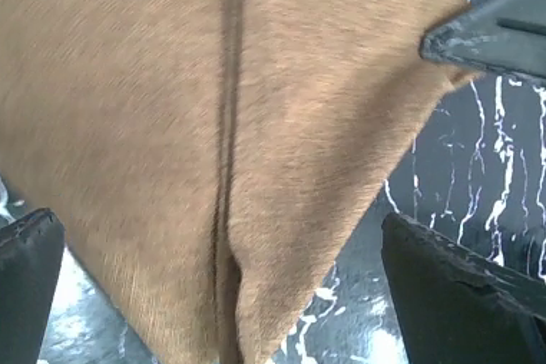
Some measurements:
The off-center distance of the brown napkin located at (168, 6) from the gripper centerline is 2.2 centimeters left.
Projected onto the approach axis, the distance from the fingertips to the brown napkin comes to 8.7 centimeters.
